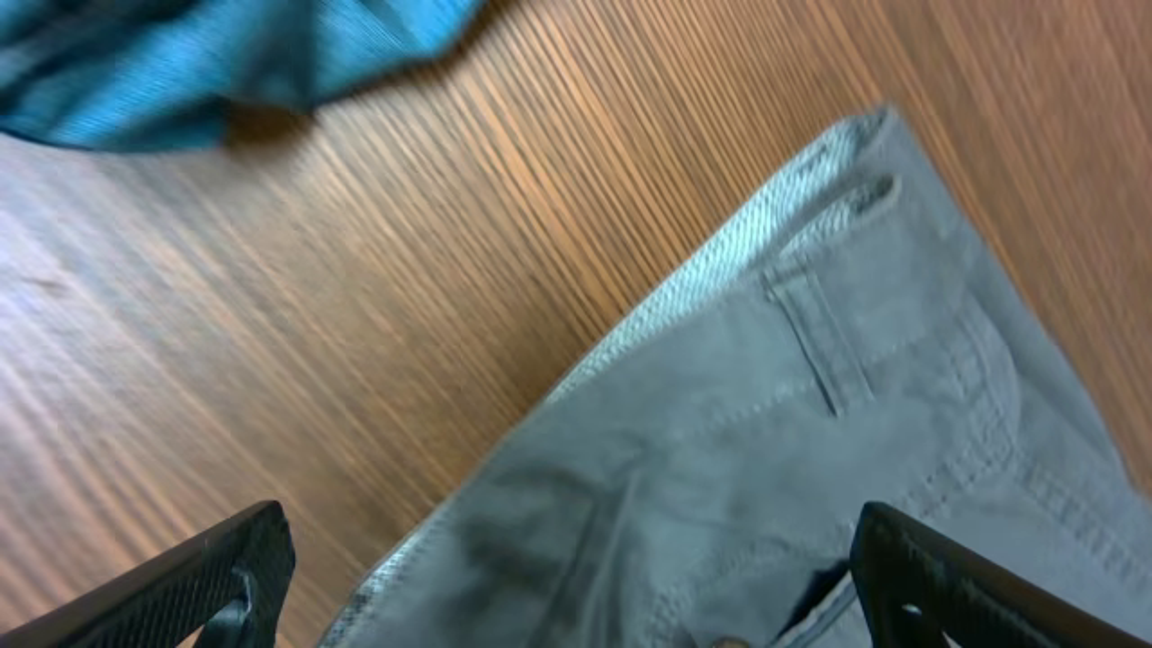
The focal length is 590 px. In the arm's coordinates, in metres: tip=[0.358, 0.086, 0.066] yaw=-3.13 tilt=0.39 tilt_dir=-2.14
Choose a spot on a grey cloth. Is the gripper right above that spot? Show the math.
Grey cloth: pixel (834, 375)
Going straight down, the gripper lands at: (515, 404)
Offset right in the image: about 0.104 m
Offset up in the image: about 0.005 m
Image right, in the arm's axes = (cos(yaw), sin(yaw)) = (cos(-3.13), sin(-3.13)) = (-1.000, -0.012)
Image up, in the arm's axes = (-sin(yaw), cos(yaw)) = (0.012, -1.000)
Move = offset right * image right + offset up * image up = 0.104 * (-1.000, -0.012) + 0.005 * (0.012, -1.000) = (-0.104, -0.006) m
Target = tip + move = (0.358, 0.086) + (-0.104, -0.006) = (0.254, 0.080) m
Distance to move = sqrt((-0.104)^2 + (-0.006)^2) = 0.104 m
Lined up (within 0.02 m)? 0.104 >= 0.02, so no
